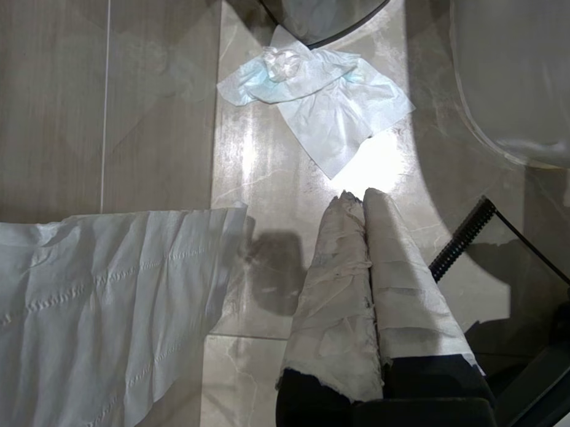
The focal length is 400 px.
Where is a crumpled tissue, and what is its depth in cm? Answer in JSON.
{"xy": [316, 98], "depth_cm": 57.2}
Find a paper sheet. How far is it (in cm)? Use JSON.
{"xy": [51, 307], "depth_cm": 11.2}
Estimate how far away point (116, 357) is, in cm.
15.5
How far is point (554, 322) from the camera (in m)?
0.592
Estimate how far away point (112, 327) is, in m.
0.149
